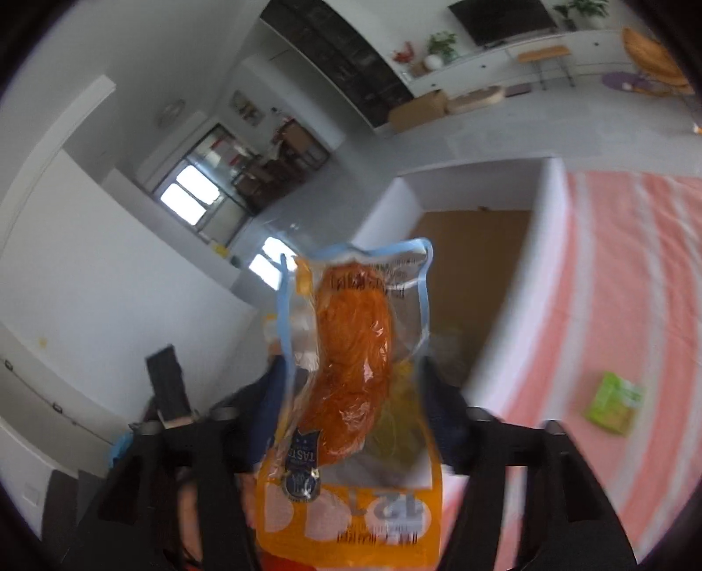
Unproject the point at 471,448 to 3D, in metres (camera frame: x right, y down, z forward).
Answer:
(0.038, 0.048, 0.066)

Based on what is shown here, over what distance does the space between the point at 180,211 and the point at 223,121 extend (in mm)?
2150

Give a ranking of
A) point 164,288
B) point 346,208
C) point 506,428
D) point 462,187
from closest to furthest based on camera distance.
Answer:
point 506,428 → point 462,187 → point 164,288 → point 346,208

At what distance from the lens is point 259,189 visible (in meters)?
4.748

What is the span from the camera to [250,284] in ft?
9.668

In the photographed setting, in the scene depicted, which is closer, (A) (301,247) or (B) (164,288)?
(B) (164,288)

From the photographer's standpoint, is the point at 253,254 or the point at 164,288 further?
the point at 253,254

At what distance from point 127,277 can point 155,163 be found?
3512mm

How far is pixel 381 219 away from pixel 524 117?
1795 mm

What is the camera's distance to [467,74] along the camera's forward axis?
173.4 centimetres

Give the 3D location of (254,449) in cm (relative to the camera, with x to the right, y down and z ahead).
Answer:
(-2.9, 4.9, 7.0)

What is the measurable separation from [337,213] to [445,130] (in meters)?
1.257

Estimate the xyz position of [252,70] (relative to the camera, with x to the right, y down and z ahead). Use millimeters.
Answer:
(-1477, -3417, 2992)

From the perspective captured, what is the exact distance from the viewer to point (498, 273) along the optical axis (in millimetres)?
328

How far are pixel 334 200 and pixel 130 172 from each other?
3869mm

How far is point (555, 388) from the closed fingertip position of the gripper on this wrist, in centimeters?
22.7

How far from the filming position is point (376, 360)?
109 millimetres

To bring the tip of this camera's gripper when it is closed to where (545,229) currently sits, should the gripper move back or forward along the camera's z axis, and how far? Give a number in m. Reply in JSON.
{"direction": "forward", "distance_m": 0.070}

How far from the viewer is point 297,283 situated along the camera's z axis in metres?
0.111

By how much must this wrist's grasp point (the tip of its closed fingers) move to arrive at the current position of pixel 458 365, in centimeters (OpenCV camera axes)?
(11.4, 4.1, 12.9)

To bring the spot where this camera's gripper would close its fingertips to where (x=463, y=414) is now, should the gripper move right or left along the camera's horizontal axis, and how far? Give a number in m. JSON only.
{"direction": "right", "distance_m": 0.037}

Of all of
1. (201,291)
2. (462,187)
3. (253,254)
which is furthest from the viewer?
(253,254)

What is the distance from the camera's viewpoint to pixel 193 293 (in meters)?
1.911

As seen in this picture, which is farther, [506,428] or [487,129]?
[487,129]

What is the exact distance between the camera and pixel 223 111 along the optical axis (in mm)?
4134

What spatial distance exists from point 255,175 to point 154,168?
1.996 m

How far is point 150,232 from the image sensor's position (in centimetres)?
167.8
